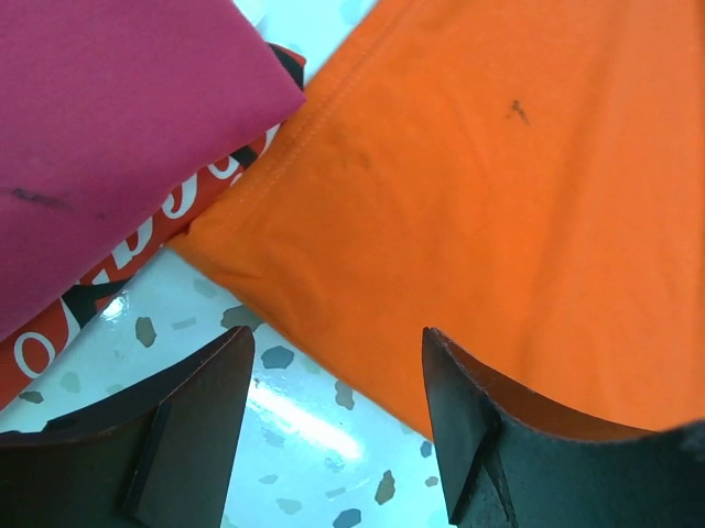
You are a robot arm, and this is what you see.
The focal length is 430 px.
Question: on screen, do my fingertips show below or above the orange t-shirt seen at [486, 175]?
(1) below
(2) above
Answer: 1

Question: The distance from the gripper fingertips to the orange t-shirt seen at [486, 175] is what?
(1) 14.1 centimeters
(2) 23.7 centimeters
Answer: 1

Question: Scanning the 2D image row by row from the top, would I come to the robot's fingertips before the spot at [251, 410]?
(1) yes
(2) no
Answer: 1

